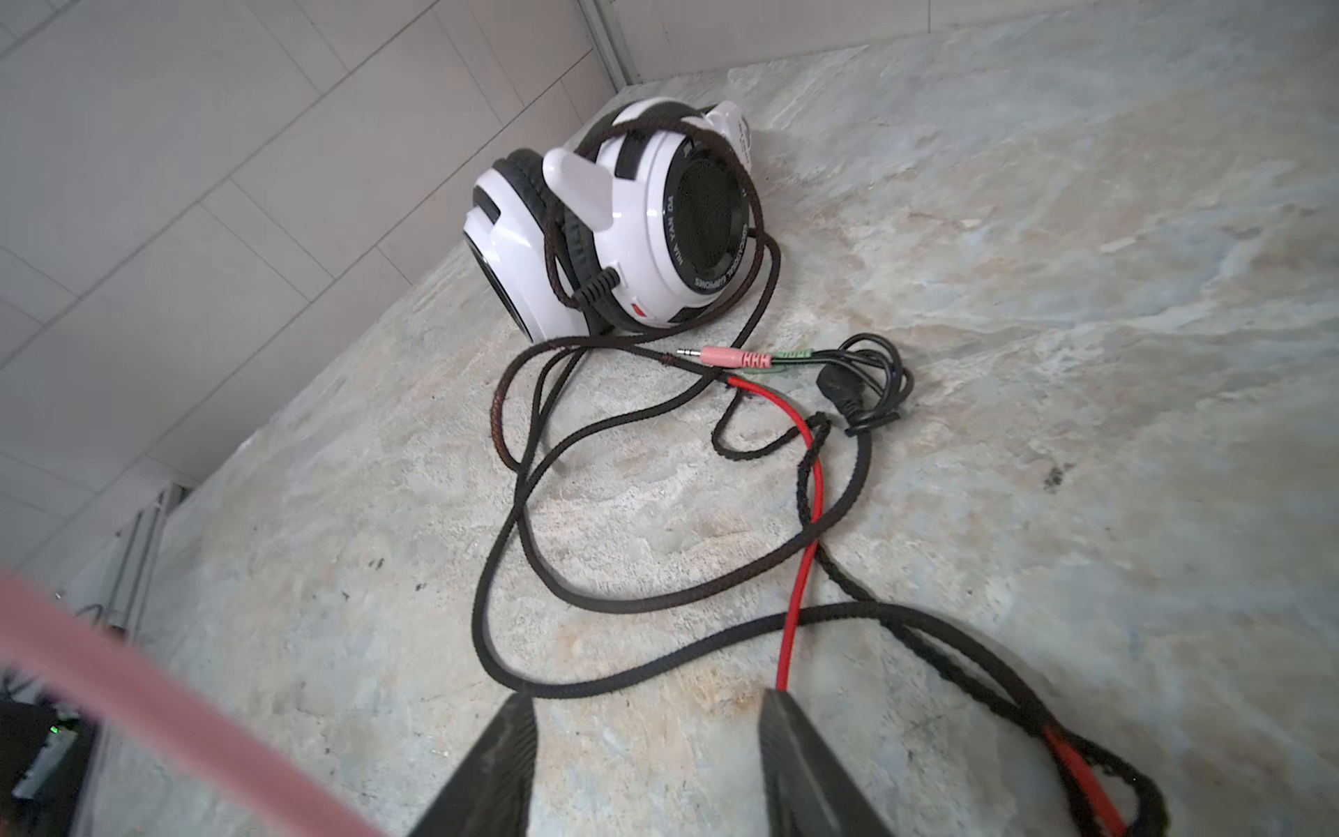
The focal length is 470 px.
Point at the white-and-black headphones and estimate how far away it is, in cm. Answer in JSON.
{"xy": [653, 204], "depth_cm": 20.3}
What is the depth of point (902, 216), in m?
0.239
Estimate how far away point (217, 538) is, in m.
0.413
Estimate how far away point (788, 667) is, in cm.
14.7
